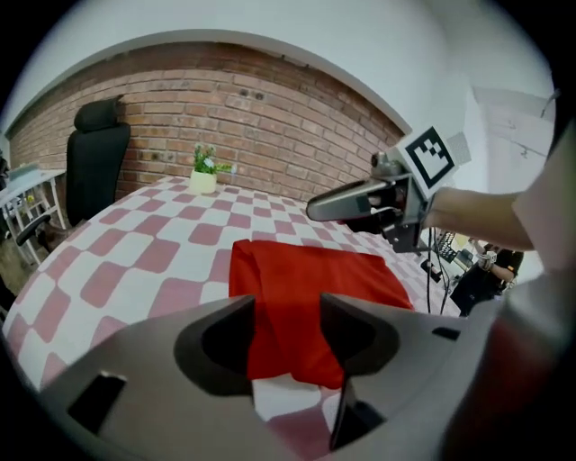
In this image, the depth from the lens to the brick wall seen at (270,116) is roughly 0.511 m.
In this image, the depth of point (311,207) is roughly 0.169 m.
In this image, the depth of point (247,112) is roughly 0.479 m.
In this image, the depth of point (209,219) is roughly 0.329 m.
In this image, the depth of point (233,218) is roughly 0.373 m.
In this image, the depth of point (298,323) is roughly 0.158 m.
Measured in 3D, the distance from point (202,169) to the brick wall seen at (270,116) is 0.389 m.
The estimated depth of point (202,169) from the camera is 0.414 m.
